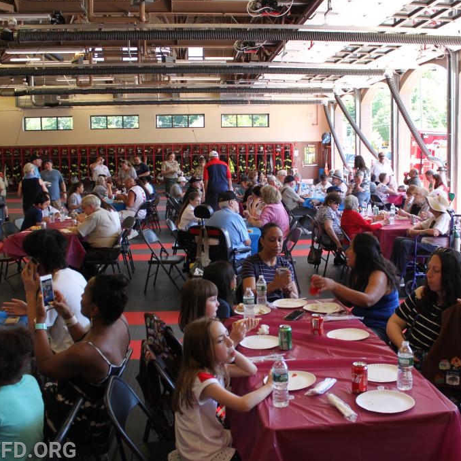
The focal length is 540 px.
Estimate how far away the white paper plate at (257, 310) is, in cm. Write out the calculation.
Endpoints: (234, 309), (271, 311)
Real size ≈ 26.6 cm
Size in the image = √((271 − 234)² + (311 − 309)²) = 37 px
Distance = focal length × real size / size in the image = 540 × 26.6 / 37 = 388.2 cm
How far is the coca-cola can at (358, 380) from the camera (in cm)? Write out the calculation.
Endpoints: (359, 361), (359, 394)
Real size ≈ 15.4 cm
Size in the image = 394 − 361 = 33 px
Distance = focal length × real size / size in the image = 540 × 15.4 / 33 = 252.0 cm
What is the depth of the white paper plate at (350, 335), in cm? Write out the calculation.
Endpoints: (326, 334), (370, 334)
Real size ≈ 27.2 cm
Size in the image = 370 − 326 = 44 px
Distance = focal length × real size / size in the image = 540 × 27.2 / 44 = 333.8 cm
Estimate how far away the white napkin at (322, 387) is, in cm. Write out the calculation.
Endpoints: (310, 396), (334, 378)
Real size ≈ 14.3 cm
Size in the image = √((334 − 310)² + (396 − 378)²) = 30 px
Distance = focal length × real size / size in the image = 540 × 14.3 / 30 = 257.4 cm
